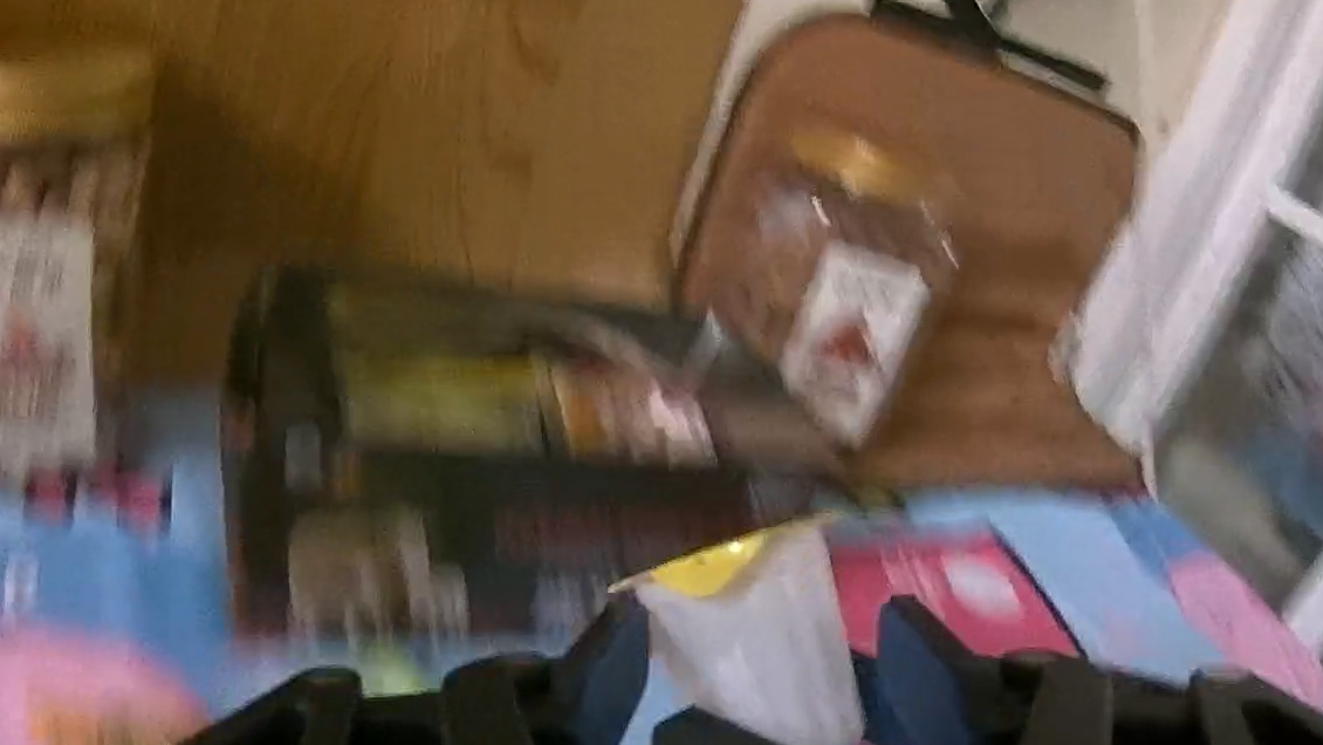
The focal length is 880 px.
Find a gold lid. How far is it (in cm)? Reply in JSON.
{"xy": [851, 161], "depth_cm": 40.9}
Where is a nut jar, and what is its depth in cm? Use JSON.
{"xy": [64, 299], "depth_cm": 21.2}
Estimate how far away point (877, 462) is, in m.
0.48
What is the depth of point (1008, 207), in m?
0.57
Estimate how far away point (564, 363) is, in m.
0.34
